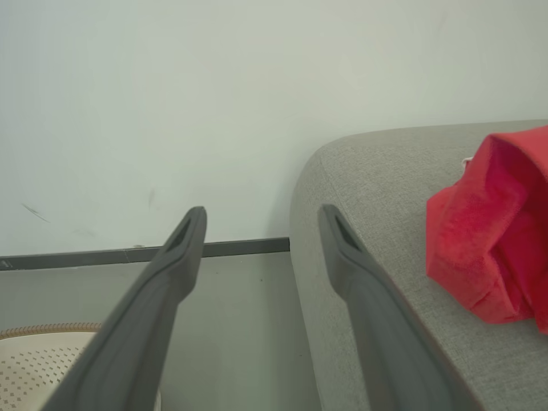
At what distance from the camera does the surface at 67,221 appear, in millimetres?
About 570 mm from the camera.
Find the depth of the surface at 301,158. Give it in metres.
It's roughly 0.533 m from the lens.
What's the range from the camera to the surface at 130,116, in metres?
About 0.446 m from the camera.
